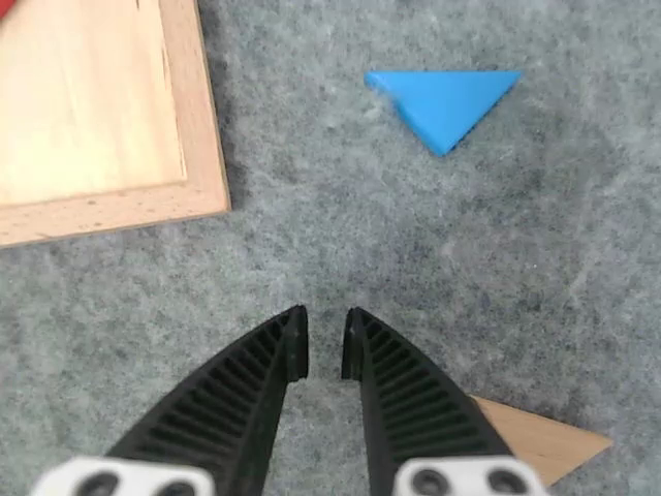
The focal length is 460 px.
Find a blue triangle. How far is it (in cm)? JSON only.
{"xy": [444, 100], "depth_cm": 14.4}
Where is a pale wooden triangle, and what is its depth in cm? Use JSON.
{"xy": [541, 438], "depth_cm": 14.9}
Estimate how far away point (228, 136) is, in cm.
14.2
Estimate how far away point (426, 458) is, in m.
0.083
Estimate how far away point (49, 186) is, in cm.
13.3
